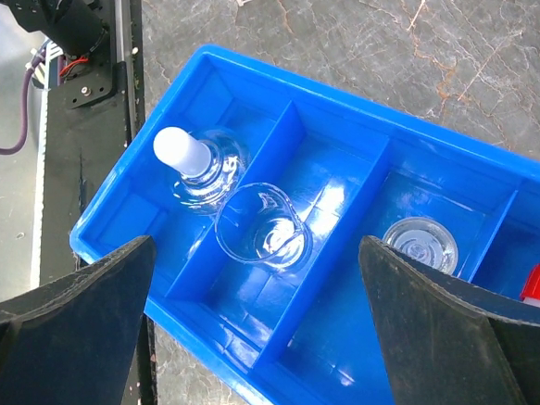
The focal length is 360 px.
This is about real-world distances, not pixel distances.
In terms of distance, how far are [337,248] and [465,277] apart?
87 millimetres

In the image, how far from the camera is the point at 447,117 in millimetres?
308

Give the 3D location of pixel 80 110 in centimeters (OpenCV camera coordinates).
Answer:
(-23.5, -11.4, 43.8)

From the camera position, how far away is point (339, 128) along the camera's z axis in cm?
28.0

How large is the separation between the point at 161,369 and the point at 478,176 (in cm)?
29.0

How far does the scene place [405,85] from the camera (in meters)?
0.328

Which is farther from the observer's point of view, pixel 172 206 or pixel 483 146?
pixel 172 206

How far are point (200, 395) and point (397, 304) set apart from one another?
24.6cm

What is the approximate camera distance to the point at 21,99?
475 millimetres

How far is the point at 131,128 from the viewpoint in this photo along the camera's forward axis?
411 mm

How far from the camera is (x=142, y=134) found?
292 millimetres

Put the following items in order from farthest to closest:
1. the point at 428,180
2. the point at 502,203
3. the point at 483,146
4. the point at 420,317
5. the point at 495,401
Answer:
1. the point at 428,180
2. the point at 502,203
3. the point at 483,146
4. the point at 420,317
5. the point at 495,401

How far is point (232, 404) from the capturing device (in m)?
0.288

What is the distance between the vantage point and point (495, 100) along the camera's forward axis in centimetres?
30.1

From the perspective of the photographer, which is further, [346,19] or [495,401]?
[346,19]

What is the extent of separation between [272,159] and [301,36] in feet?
0.531

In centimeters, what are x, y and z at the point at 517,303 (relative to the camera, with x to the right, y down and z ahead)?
(5.6, 2.3, 8.3)

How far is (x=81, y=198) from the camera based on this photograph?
394 millimetres

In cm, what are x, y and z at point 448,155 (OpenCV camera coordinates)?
(11.0, -2.9, 22.5)

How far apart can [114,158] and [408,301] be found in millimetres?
373

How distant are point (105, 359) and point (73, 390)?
0.056 feet

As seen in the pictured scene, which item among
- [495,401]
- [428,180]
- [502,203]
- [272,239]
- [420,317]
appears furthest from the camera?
[272,239]

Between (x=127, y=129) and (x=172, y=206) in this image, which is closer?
(x=172, y=206)
